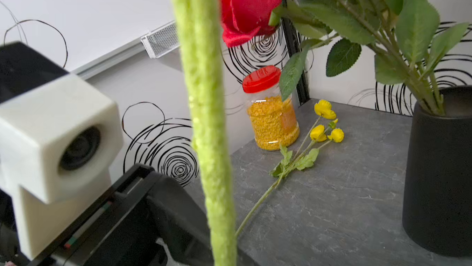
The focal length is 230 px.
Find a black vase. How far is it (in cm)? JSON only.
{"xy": [456, 141], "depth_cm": 25.4}
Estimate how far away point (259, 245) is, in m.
0.47
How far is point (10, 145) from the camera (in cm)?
7.4
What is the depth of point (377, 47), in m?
0.24
